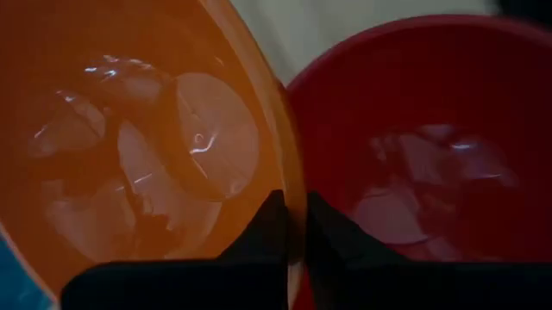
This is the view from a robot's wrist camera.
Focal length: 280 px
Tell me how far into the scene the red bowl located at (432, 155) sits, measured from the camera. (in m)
0.256 m.
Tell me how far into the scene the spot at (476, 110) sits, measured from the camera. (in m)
0.230 m.
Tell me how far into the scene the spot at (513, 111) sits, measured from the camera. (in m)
0.215 m.
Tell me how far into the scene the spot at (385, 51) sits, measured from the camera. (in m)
0.205 m.
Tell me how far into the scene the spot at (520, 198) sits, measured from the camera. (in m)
0.229 m.
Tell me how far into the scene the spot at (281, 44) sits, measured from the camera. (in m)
0.314 m.
